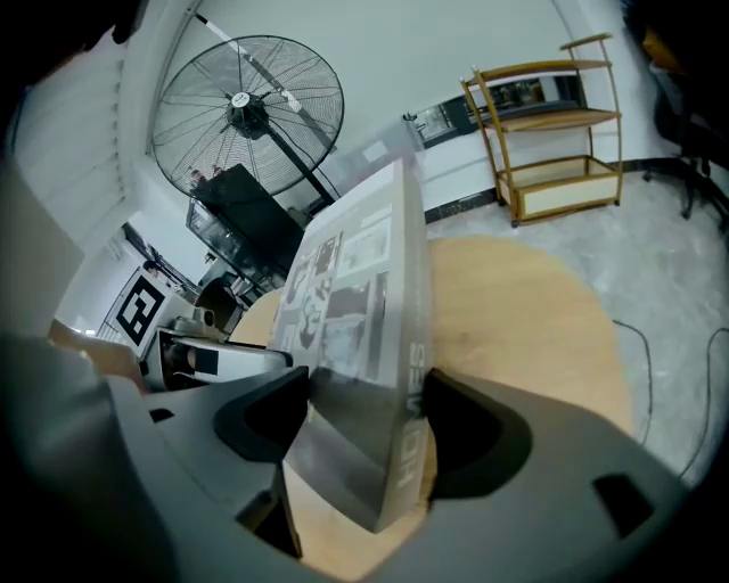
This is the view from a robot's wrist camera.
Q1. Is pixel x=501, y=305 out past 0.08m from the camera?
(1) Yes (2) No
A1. 1

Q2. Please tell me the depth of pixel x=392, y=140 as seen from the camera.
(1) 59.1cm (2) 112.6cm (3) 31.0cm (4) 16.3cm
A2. 1

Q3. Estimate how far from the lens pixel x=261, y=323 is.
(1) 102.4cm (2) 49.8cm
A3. 2

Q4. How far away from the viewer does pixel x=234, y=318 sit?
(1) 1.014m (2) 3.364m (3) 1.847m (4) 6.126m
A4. 1

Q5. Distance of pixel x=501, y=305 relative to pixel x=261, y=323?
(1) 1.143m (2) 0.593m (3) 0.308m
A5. 2

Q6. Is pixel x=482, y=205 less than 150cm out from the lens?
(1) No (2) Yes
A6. 2

